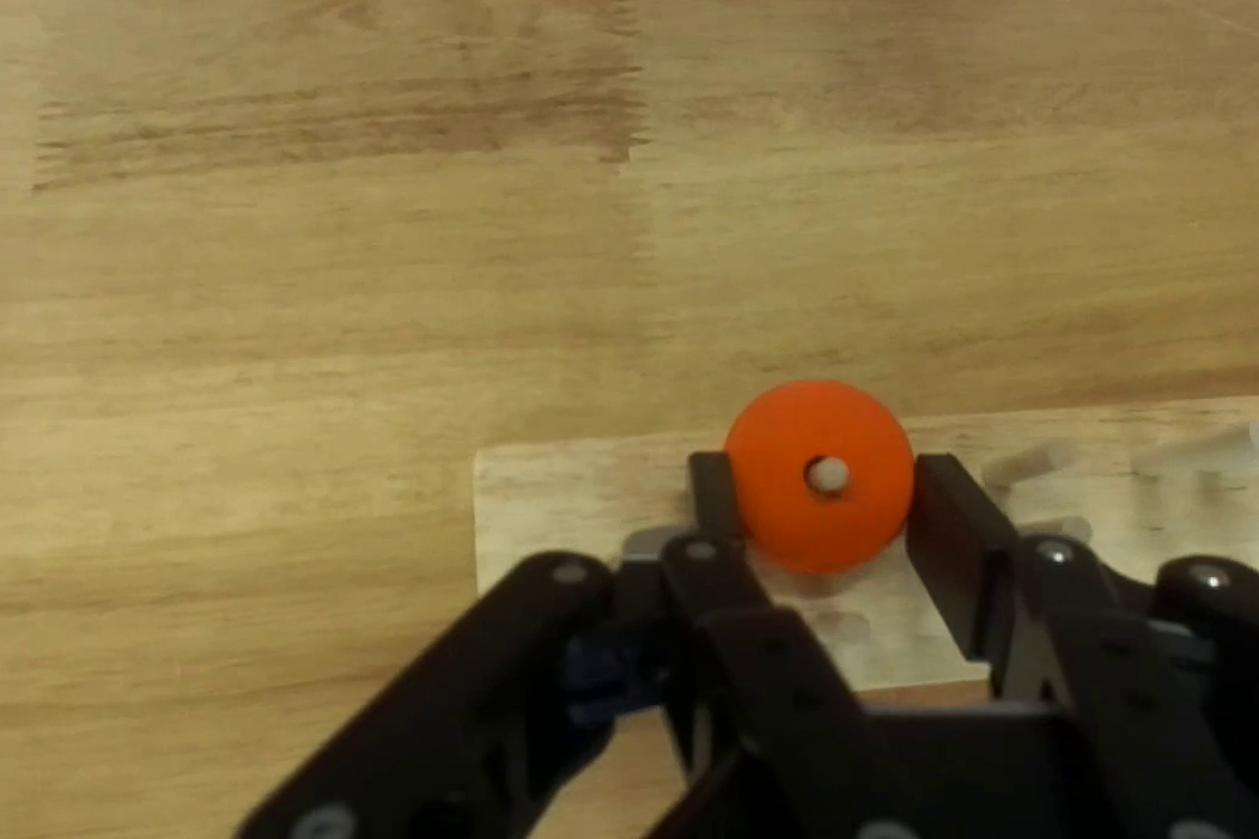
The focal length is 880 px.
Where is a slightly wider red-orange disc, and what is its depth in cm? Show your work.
Pixel: (810, 421)
Edges: (802, 382), (846, 567)
Apparent size = √((846 − 802)² + (567 − 382)²) = 190 px
True size ≈ 3.4 cm
Distance from the camera = focal length × true size / apparent size = 880 × 3.4 / 190 = 15.7 cm
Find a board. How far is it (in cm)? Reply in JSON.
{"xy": [566, 493], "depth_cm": 17.0}
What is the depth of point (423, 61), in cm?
20.5
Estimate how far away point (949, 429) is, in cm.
18.0
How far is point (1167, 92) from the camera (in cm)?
22.1
